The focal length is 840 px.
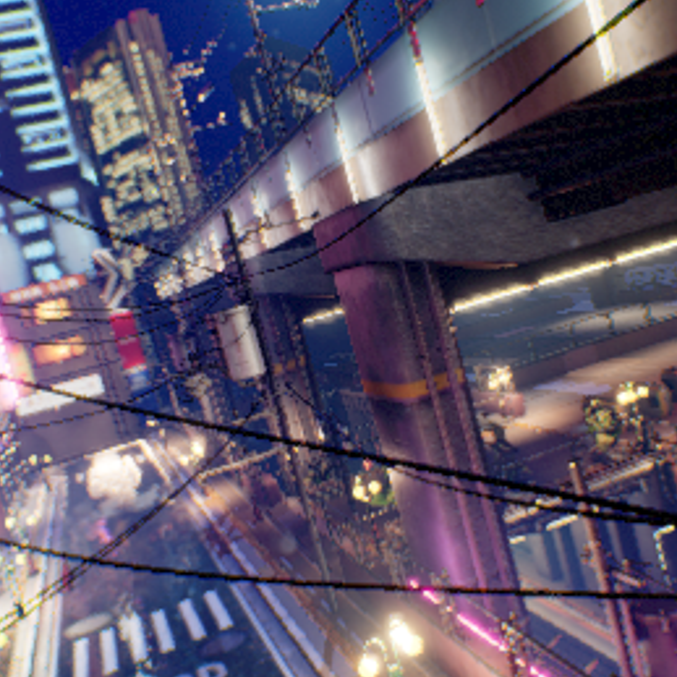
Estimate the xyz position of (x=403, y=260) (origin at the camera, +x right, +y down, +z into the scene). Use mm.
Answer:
(1424, -1718, 18042)

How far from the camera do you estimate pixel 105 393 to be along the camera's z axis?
205ft

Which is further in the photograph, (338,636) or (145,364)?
(145,364)

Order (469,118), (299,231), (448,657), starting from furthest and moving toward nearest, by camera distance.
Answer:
(299,231)
(448,657)
(469,118)

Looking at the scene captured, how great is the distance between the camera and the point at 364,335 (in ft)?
66.1

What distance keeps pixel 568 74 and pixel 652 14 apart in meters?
1.81

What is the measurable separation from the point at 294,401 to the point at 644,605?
19157 mm

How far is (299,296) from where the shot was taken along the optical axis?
109 feet

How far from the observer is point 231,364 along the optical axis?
1898 centimetres

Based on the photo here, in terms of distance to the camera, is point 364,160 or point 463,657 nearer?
point 463,657

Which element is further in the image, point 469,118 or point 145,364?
point 145,364

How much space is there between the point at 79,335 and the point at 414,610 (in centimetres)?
5059

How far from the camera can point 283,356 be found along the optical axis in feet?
105

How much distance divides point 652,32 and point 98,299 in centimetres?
5700

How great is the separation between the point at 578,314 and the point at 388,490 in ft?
140

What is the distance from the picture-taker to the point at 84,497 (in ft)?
147

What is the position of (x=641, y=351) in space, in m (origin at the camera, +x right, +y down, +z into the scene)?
(15.12, 0.60, 41.61)

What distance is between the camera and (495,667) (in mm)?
13447

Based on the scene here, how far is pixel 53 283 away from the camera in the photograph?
6138 centimetres

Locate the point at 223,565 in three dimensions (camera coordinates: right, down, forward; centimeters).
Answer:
(-366, 723, 2691)

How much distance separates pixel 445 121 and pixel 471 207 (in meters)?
3.84

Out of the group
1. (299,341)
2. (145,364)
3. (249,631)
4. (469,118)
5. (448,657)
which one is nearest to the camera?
(469,118)

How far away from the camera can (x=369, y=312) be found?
19.3 m
